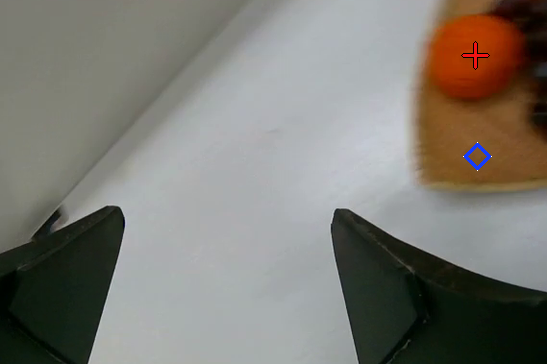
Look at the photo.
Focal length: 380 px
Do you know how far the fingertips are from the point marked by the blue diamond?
26.8 centimetres.
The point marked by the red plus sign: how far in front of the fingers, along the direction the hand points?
17.5 centimetres.
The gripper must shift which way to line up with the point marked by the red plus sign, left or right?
Right.
